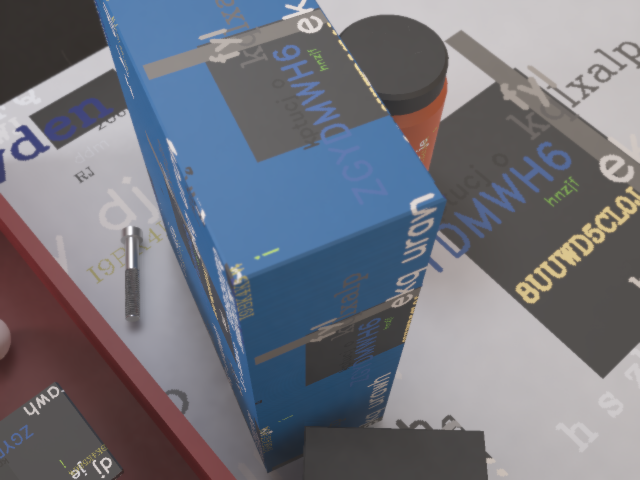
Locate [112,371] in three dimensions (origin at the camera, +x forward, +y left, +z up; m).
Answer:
(0.390, 0.108, -0.068)

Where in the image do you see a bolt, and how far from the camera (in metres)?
(132, 271), 0.413 metres

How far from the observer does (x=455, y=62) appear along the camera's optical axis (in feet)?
1.667

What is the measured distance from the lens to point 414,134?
0.373 m

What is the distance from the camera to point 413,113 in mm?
364

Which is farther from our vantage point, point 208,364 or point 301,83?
point 208,364

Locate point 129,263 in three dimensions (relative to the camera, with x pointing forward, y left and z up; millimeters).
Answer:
(415, 105, -13)

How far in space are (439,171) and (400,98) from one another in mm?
120

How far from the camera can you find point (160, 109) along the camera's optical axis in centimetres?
22.1

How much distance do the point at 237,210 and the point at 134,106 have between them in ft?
0.359

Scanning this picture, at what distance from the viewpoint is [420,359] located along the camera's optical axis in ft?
1.312

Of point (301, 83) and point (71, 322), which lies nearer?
point (301, 83)

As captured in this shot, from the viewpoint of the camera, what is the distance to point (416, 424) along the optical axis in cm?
38.2

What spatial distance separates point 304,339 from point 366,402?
0.108 m

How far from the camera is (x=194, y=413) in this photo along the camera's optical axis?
38.3 centimetres

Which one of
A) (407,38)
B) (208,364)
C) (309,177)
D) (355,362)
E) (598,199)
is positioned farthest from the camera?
(598,199)

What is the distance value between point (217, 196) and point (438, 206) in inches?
2.40

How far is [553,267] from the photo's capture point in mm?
429
